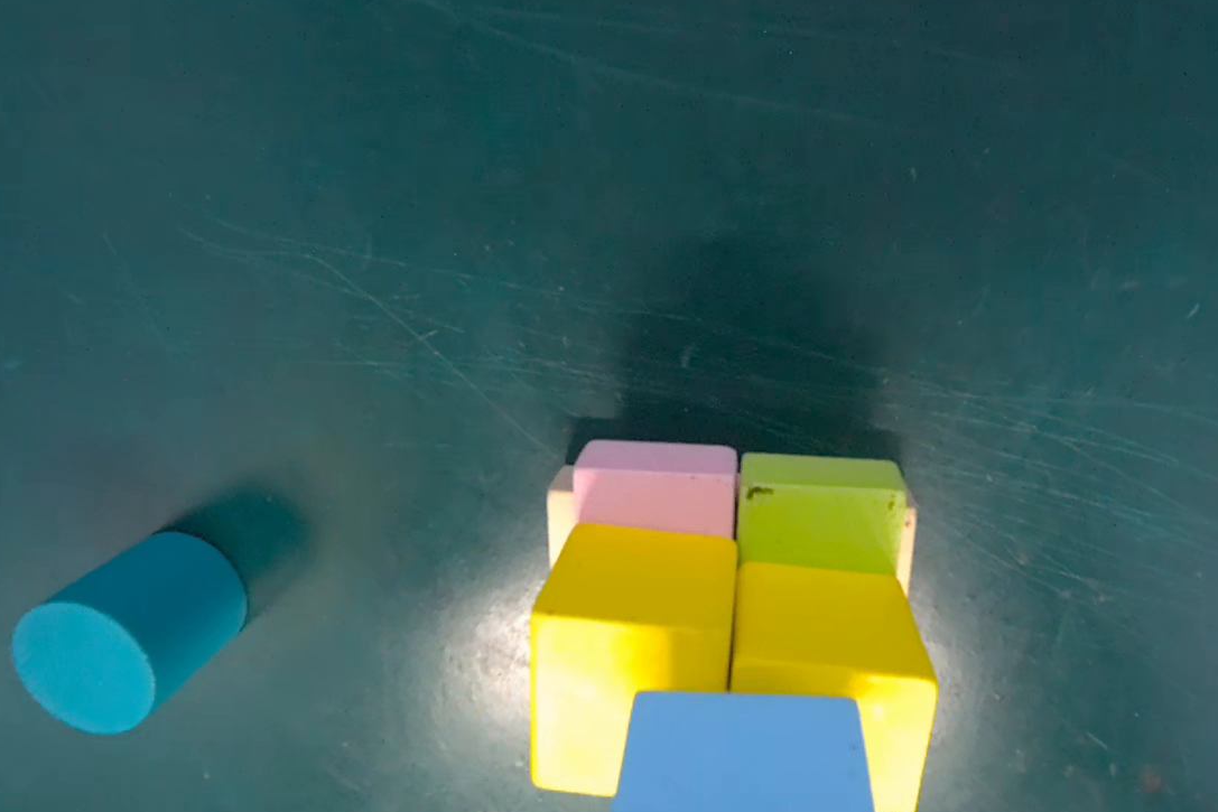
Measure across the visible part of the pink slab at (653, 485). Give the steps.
Physical size ~ 2.9 cm
Edge pixels: (573, 480), (735, 492)
Size in pixels = sqrt((735 - 573)**2 + (492 - 480)**2) = 162 px
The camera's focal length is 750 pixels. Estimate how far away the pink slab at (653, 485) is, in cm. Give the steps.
Depth = focal length * physical size / size in pixels = 750 * 2.9 / 162 = 13.4 cm
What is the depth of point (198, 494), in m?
0.175
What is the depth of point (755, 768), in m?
0.082
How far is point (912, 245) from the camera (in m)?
0.149
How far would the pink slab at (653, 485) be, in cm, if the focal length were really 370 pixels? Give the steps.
Depth = focal length * physical size / size in pixels = 370 * 2.9 / 162 = 6.6 cm
